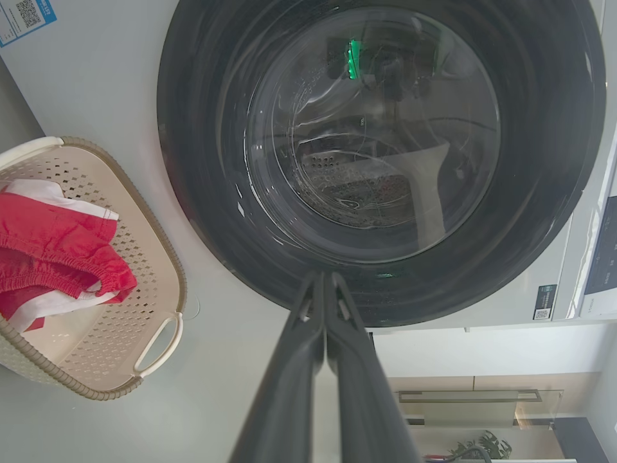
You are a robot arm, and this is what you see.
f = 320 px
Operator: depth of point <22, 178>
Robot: about 0.348 m
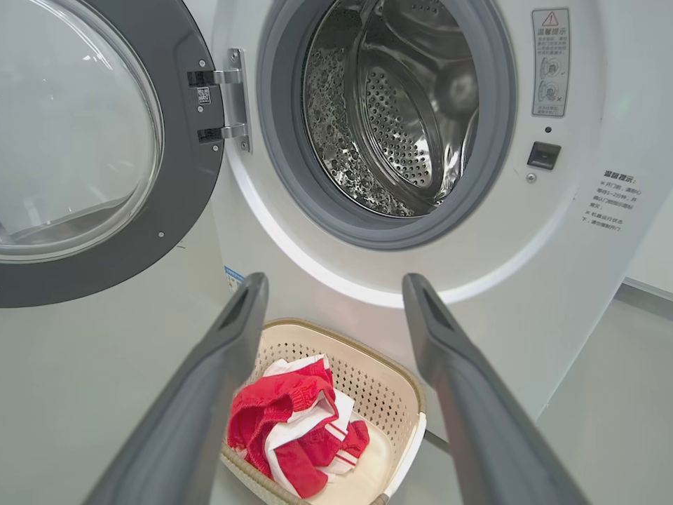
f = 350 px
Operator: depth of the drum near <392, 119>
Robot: about 0.727 m
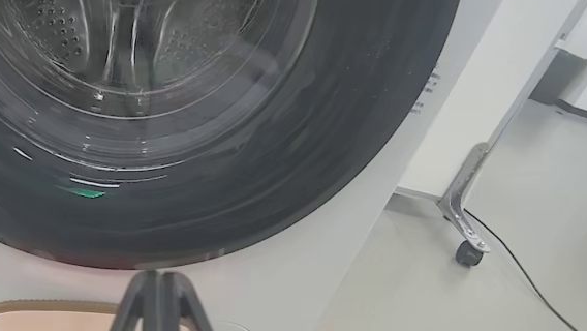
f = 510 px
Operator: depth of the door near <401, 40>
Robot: about 0.397 m
